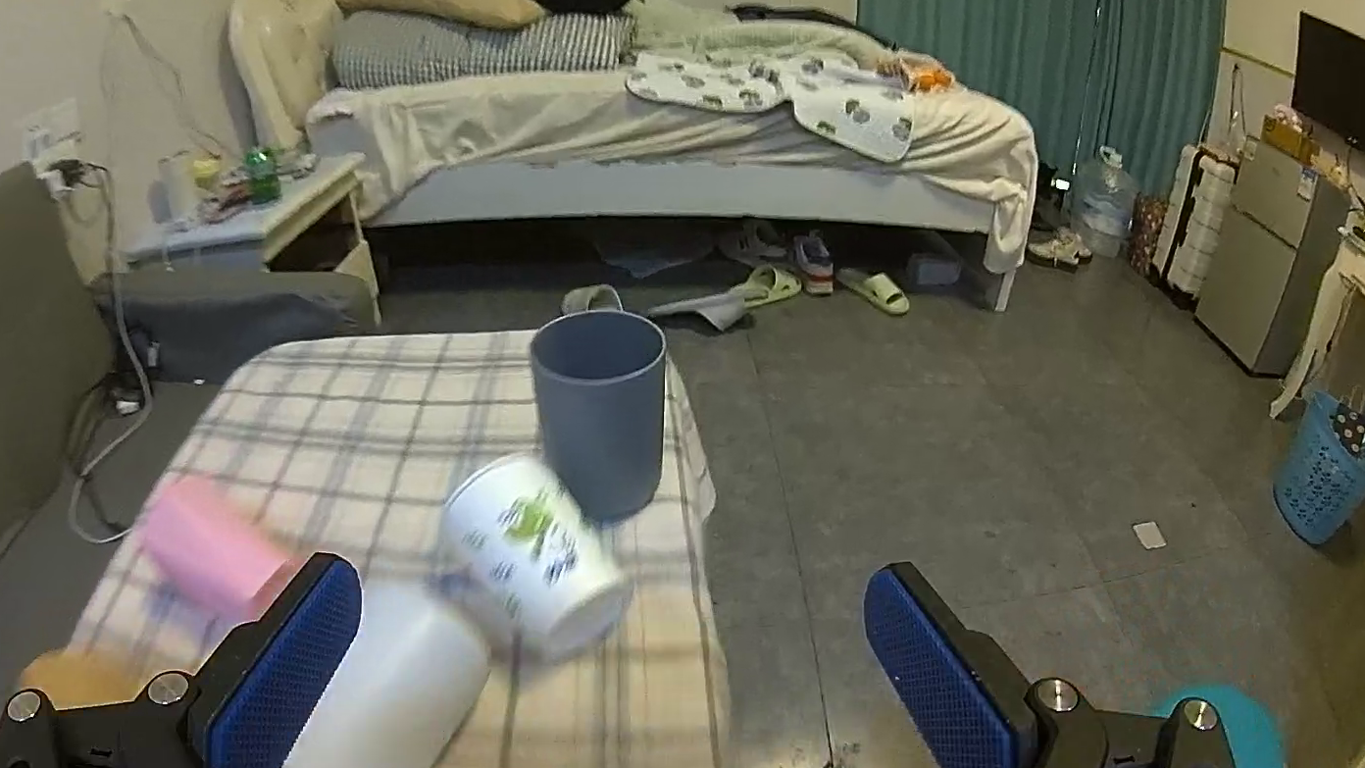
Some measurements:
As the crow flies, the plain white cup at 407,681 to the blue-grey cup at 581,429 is 6 in.
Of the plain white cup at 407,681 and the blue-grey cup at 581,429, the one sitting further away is the blue-grey cup.
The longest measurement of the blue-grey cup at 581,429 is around 5 in.
